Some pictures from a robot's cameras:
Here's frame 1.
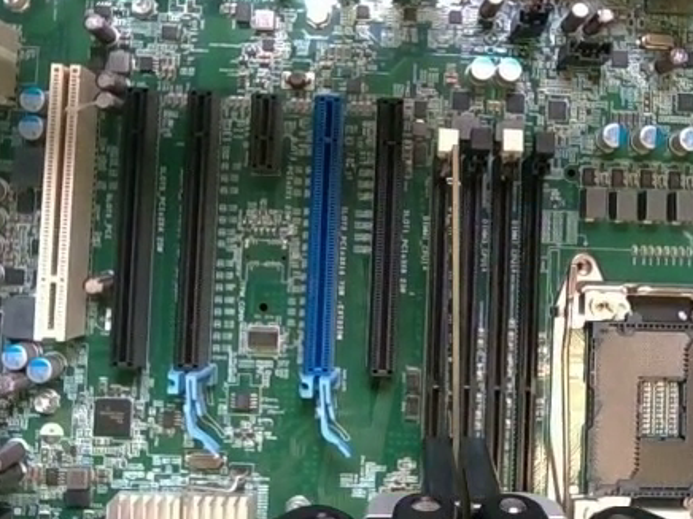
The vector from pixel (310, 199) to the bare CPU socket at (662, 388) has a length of 13.6 cm.
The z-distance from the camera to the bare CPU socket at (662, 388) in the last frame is 20.7 cm.
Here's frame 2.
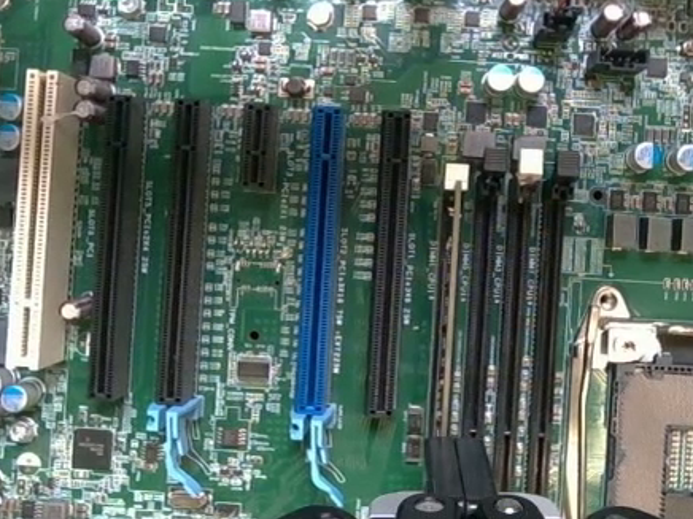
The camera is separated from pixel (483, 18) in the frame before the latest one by 20.9 cm.
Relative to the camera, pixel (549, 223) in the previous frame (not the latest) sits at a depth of 20.9 cm.
